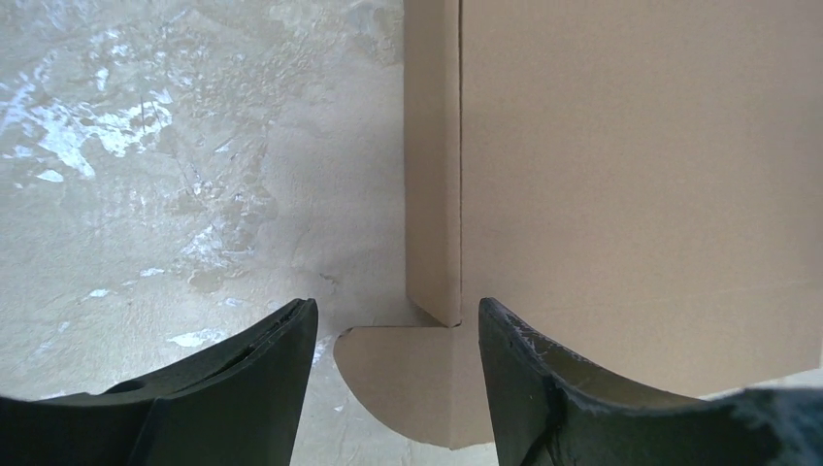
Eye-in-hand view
Measured from the fingertips, the cardboard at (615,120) is 13cm away.
